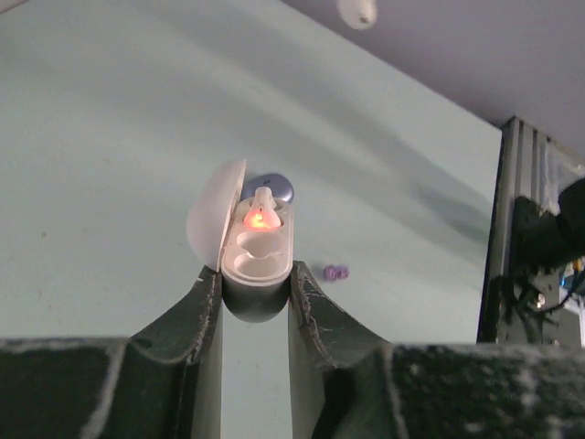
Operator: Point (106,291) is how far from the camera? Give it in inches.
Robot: Around 13.7in.
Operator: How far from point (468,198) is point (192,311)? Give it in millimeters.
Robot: They're about 584mm apart.
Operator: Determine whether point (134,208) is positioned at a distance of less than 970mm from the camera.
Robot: yes
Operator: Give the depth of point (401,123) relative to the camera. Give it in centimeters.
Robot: It's 63.7cm away.
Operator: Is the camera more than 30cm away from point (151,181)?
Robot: yes
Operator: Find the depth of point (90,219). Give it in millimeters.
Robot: Maybe 376mm.
